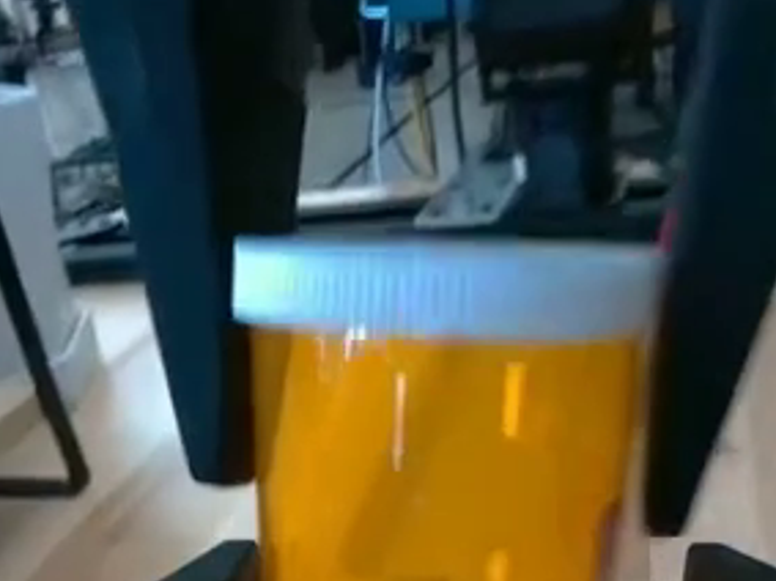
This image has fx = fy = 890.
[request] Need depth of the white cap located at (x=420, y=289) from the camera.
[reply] 0.077 m
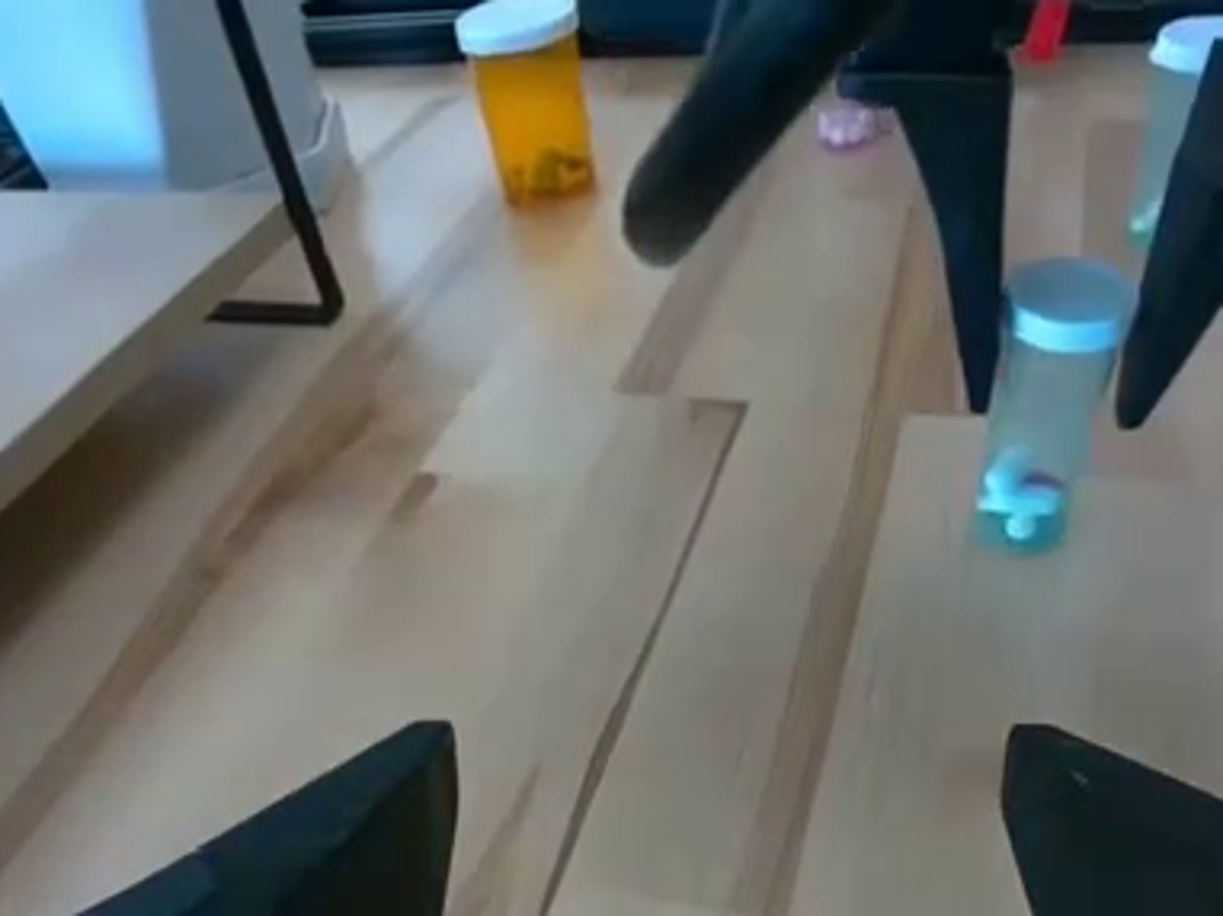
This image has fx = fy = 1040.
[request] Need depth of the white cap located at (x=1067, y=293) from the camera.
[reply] 0.207 m
